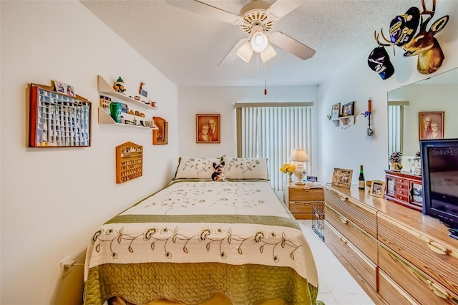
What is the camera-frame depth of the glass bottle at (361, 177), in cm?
200.0
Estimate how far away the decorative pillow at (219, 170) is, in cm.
309.2
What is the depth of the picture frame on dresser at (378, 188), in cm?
173.7
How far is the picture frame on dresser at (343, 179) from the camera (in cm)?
213.3
